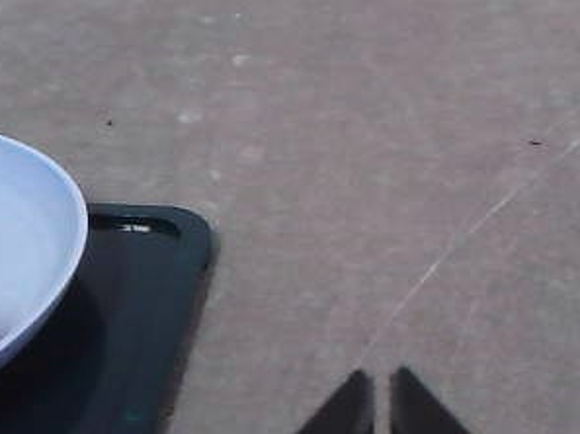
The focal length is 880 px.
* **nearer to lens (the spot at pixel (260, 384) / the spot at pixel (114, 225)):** The spot at pixel (260, 384).
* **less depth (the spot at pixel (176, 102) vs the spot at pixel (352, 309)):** The spot at pixel (352, 309).
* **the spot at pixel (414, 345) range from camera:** 12.9 inches.
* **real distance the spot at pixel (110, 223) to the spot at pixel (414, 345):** 5.8 inches.
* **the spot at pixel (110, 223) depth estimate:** 15.4 inches.
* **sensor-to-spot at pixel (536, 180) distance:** 16.9 inches.
